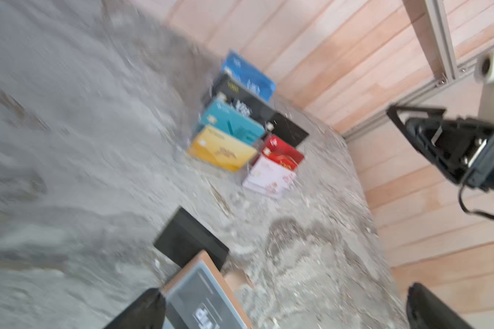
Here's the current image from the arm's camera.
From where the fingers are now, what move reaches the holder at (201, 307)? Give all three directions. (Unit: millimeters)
left 83, down 160, forward 105

